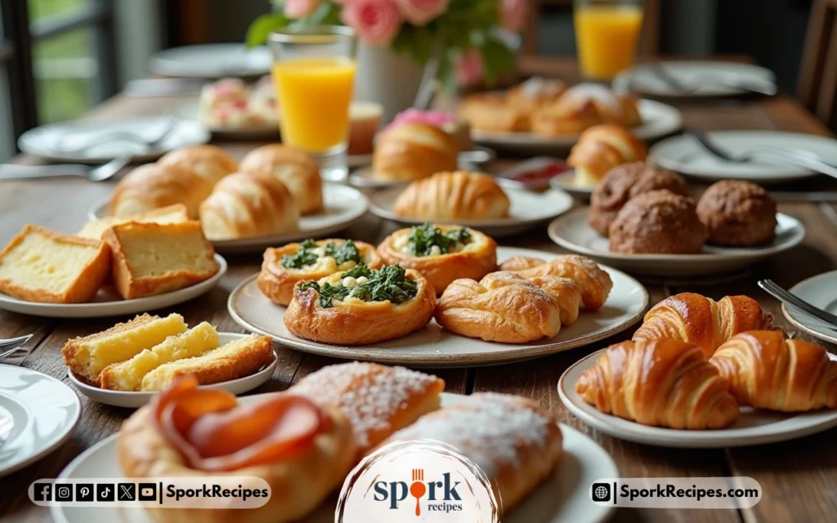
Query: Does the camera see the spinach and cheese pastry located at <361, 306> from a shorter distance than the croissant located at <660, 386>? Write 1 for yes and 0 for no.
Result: 0
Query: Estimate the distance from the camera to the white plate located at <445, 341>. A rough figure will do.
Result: About 1029 mm.
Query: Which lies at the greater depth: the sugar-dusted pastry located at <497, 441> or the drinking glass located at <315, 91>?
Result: That would be the drinking glass.
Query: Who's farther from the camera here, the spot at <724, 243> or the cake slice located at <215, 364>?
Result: Looks like the spot at <724, 243>.
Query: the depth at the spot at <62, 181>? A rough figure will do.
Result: Looks like 1594 mm.
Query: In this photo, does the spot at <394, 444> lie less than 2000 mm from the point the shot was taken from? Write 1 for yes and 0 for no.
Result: 1
